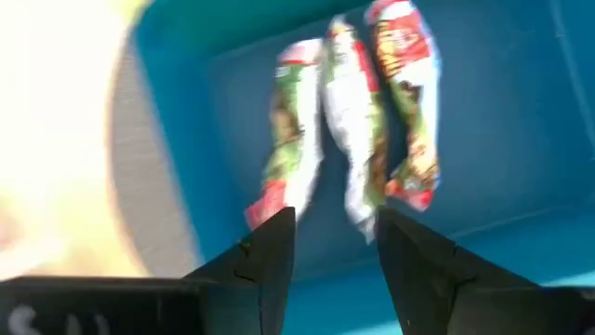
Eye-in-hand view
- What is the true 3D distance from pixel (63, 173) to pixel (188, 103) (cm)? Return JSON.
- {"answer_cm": 13.0}
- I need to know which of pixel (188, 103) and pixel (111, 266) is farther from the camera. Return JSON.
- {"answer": "pixel (111, 266)"}
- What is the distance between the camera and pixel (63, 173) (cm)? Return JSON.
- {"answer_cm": 22.8}
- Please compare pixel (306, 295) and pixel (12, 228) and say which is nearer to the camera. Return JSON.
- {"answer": "pixel (306, 295)"}
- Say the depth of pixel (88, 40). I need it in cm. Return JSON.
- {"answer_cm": 22.7}
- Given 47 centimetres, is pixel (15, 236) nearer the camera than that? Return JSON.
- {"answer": true}
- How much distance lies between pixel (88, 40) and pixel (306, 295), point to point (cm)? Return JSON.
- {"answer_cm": 24.6}
